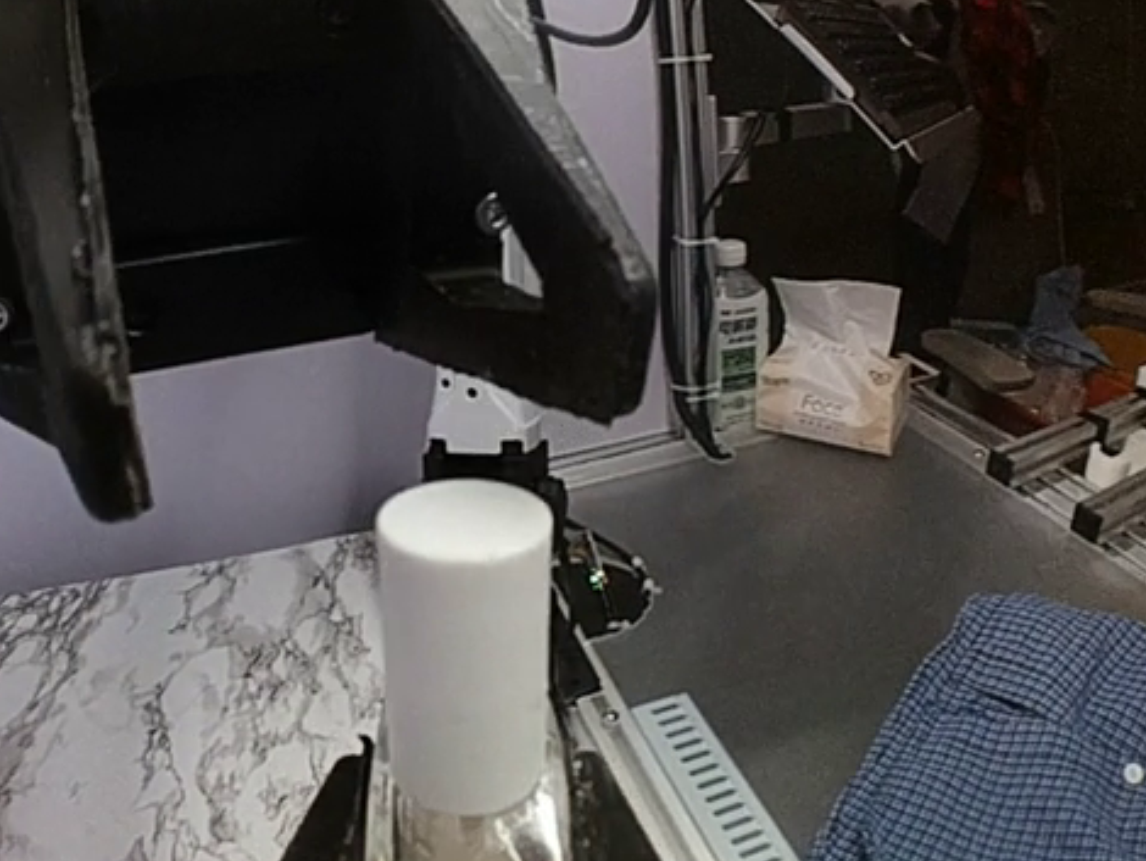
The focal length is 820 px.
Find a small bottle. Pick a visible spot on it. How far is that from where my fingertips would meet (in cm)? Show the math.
Where the fingertips would meet: at (469, 789), depth: about 9.3 cm
Small bottle: at (742, 308), depth: about 75.5 cm
Ahead = object depth - fingertip depth = 75.5 - 9.3 = 66.2 cm
Right of the fingertips: about 26.7 cm
Down from the fingertips: about -10.4 cm
Distance = sqrt(ahead^2 + right^2 + down^2) = sqrt(66.2^2 + 26.7^2 + (-10.4)^2) = 72.1 cm
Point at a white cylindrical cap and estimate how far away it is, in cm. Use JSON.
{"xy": [459, 542], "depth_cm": 6.7}
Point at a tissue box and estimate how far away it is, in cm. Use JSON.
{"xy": [832, 384], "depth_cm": 72.2}
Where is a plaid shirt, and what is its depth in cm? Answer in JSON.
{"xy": [1039, 786], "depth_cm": 32.7}
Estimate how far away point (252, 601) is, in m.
0.62
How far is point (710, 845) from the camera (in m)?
0.37
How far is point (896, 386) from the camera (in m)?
0.69
